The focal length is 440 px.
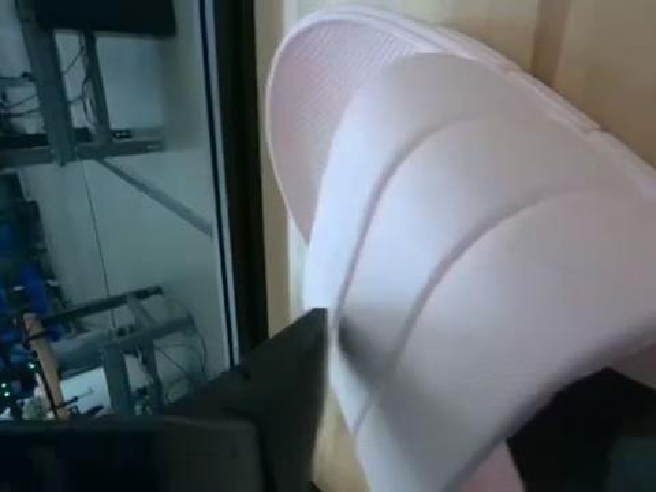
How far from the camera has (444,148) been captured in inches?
3.35

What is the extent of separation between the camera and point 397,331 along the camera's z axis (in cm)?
9.1

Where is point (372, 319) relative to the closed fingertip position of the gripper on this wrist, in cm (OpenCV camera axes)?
(-0.9, -0.4, -1.0)

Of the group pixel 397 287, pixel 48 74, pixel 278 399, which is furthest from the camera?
pixel 48 74

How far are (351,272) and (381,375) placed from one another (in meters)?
0.024

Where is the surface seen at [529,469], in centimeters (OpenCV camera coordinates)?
(3.7, 4.1, 7.8)

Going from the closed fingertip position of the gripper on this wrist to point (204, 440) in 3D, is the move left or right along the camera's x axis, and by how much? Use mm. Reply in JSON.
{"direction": "left", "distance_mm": 31}

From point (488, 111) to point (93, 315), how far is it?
3.548 m

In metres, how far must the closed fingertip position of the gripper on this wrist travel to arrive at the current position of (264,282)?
0.132

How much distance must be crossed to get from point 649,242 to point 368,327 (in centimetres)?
5.7

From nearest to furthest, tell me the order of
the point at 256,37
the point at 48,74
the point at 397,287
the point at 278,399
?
1. the point at 278,399
2. the point at 397,287
3. the point at 256,37
4. the point at 48,74

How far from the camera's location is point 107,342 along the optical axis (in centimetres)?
282.5

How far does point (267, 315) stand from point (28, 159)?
259.0 centimetres

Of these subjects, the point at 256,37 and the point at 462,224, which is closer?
the point at 462,224

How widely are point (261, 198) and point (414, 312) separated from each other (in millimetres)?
140

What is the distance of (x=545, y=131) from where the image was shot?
82mm

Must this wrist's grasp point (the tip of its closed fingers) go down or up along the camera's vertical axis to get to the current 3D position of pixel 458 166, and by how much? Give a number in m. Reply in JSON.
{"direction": "up", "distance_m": 0.035}

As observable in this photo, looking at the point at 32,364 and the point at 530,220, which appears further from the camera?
the point at 32,364

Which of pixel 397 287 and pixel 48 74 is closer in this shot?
pixel 397 287

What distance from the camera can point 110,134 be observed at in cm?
273.8

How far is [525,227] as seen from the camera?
73mm

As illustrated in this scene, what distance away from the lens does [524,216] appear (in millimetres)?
73

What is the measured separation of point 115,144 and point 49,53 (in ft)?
1.669

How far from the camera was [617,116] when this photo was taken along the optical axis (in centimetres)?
9.4

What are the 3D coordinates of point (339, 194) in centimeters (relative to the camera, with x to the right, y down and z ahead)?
(0.3, -1.2, 10.7)

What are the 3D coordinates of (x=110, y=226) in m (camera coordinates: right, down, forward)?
(-1.776, -0.161, 3.777)

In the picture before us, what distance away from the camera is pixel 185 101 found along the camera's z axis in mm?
2246
